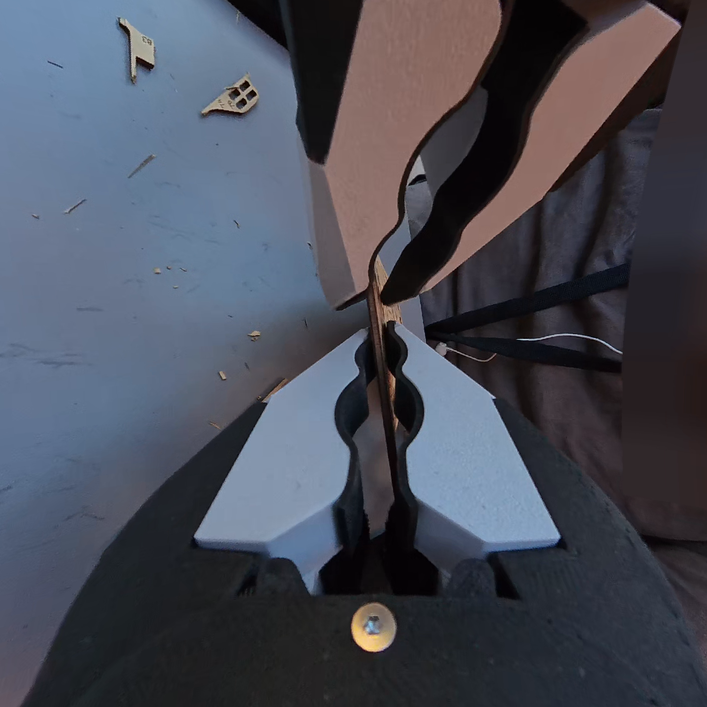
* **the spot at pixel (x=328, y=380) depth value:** 0.104 m
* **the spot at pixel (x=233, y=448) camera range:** 0.085 m
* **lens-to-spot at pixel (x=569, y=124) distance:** 0.084 m
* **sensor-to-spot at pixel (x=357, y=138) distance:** 0.075 m
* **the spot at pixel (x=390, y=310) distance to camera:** 0.169 m
